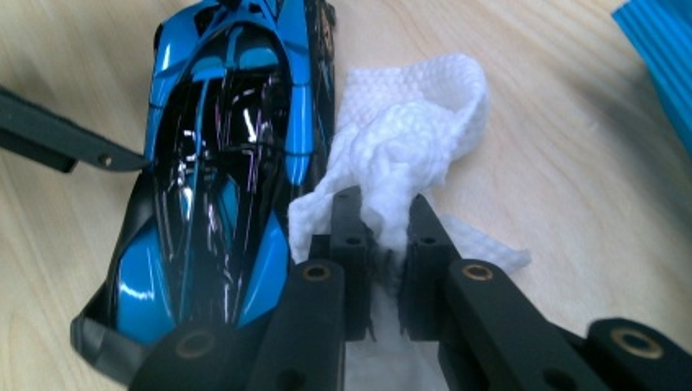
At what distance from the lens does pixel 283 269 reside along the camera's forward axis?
0.094m

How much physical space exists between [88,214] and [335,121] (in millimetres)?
113

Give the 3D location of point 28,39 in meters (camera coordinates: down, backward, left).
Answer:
(-0.085, -0.193, 0.173)

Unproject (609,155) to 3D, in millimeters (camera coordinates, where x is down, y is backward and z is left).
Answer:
(-13, -112, -84)

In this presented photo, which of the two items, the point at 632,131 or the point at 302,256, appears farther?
the point at 632,131

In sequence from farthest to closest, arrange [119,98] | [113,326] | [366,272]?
[119,98] → [113,326] → [366,272]

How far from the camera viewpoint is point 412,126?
85mm

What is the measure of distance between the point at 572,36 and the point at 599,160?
0.159ft

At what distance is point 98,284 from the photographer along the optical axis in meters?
0.138

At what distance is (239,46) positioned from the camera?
4.90 inches

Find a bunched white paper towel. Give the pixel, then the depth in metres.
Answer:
(408, 137), 0.083 metres

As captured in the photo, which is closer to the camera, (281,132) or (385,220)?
(385,220)

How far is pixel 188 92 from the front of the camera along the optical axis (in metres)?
0.110

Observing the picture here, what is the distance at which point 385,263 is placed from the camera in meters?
0.076

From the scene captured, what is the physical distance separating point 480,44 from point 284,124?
0.269 ft

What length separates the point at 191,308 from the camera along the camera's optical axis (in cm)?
9.7

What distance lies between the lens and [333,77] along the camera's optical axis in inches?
5.17

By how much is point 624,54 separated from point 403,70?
0.247 feet
